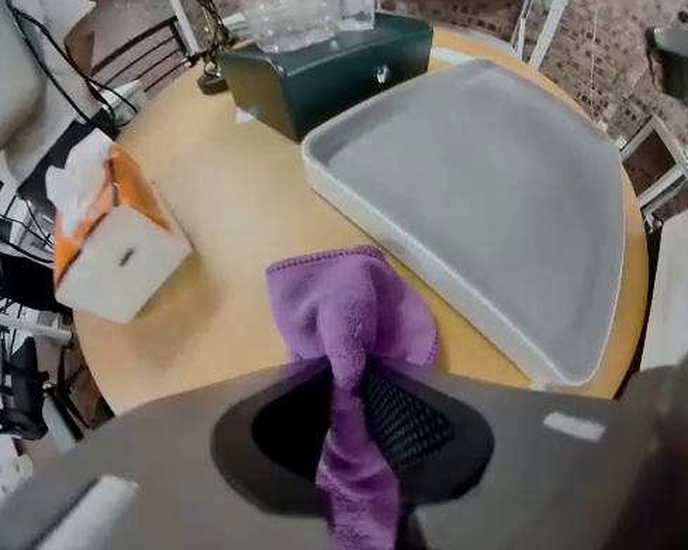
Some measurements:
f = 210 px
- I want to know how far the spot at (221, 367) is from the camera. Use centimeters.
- Roughly 12.0cm.
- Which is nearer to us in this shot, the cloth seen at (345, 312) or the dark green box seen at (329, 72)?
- The cloth.
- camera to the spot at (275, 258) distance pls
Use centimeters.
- Roughly 14.4cm.
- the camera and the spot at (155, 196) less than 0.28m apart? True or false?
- True.
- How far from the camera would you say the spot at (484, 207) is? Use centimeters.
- Roughly 13.7cm.
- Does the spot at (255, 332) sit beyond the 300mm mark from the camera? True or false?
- False.
